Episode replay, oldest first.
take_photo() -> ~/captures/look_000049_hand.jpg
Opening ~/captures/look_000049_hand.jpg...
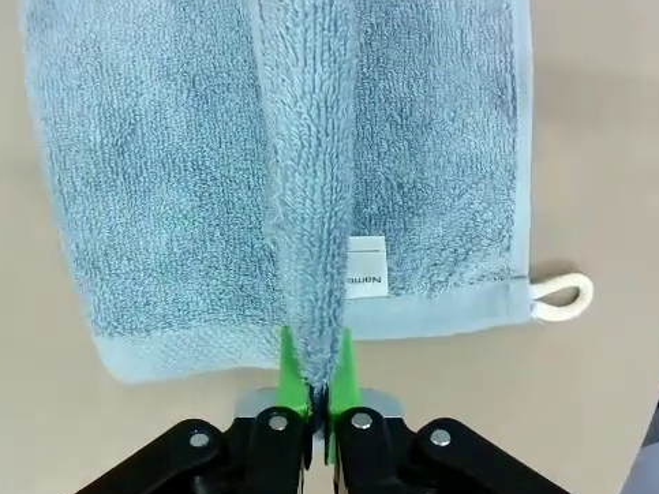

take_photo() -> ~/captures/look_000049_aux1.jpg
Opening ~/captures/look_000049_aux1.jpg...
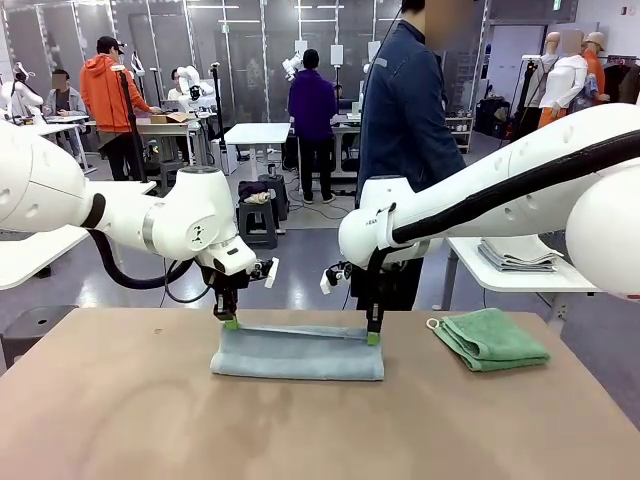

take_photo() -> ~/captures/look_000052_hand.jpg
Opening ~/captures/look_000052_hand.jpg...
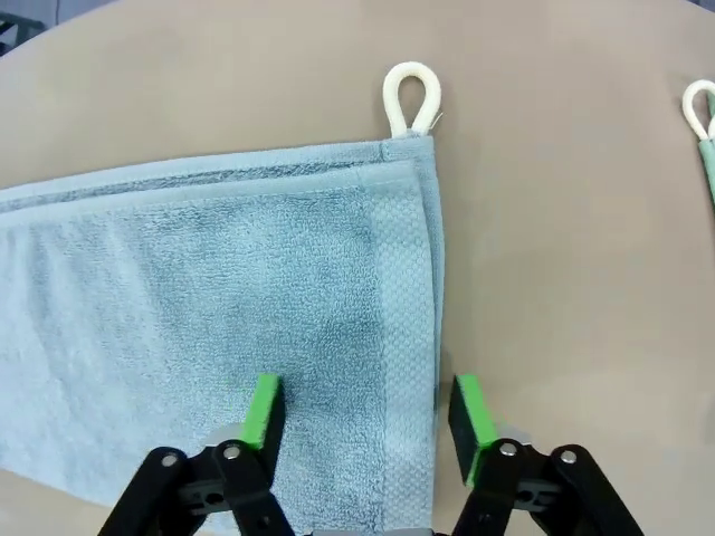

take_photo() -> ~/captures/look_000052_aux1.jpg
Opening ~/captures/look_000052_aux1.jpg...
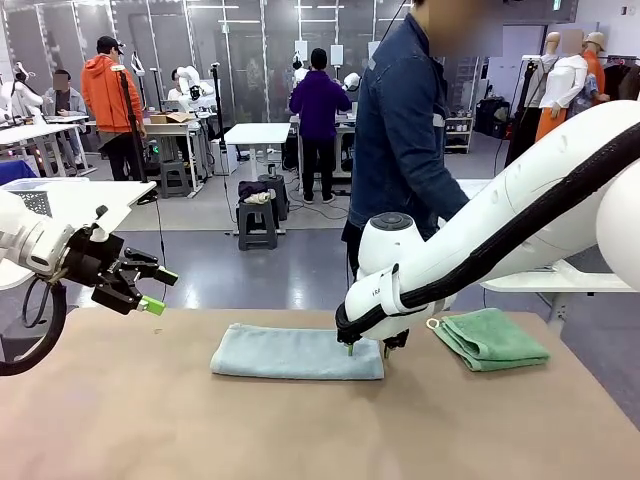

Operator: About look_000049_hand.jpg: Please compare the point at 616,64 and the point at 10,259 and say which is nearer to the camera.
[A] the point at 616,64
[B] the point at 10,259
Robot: A
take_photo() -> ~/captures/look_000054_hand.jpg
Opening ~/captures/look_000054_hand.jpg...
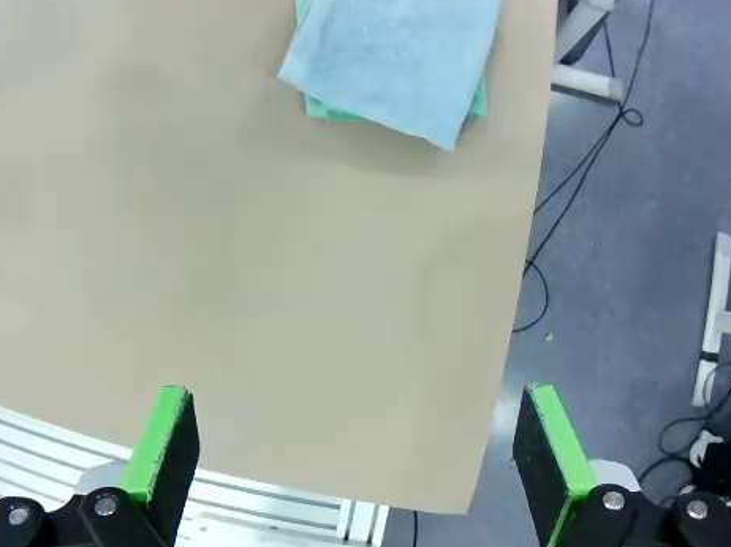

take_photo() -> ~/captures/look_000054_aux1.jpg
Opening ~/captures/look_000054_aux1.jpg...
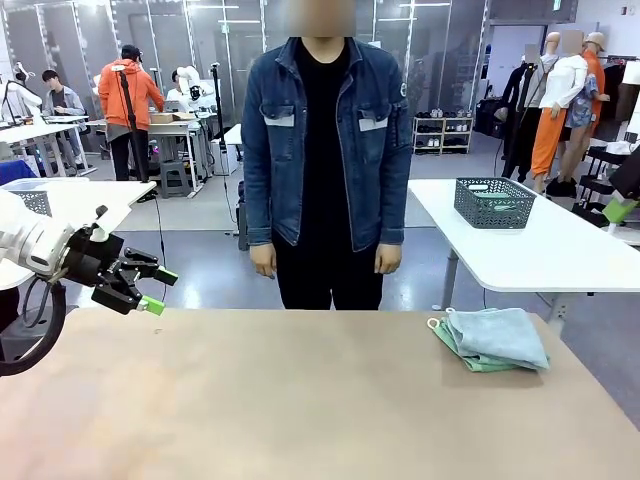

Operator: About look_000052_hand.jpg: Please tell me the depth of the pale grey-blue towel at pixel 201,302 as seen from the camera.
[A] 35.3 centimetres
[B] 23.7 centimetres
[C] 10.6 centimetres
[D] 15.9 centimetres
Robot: D
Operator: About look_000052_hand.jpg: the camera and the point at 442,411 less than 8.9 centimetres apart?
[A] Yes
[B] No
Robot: B
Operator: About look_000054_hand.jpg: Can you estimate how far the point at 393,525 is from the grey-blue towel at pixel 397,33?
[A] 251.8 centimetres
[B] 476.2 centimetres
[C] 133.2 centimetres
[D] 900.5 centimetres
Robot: C
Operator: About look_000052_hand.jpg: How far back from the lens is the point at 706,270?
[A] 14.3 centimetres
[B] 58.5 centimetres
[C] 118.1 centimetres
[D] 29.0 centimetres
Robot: A
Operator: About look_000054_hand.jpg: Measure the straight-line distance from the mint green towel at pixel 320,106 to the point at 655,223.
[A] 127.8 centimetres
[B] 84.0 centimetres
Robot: A
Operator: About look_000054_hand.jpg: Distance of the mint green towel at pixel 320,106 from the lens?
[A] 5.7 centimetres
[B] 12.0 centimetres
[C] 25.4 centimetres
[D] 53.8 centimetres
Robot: D
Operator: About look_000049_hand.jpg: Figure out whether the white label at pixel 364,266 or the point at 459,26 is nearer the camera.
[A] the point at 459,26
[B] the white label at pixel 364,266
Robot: A
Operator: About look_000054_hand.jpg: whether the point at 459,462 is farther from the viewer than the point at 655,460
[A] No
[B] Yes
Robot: A
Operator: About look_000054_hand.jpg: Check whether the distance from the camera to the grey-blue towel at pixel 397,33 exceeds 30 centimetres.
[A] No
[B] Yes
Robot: B
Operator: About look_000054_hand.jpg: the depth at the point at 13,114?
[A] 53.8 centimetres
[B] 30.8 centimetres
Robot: A
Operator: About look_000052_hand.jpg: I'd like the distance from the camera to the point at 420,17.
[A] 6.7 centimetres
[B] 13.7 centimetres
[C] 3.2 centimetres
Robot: B
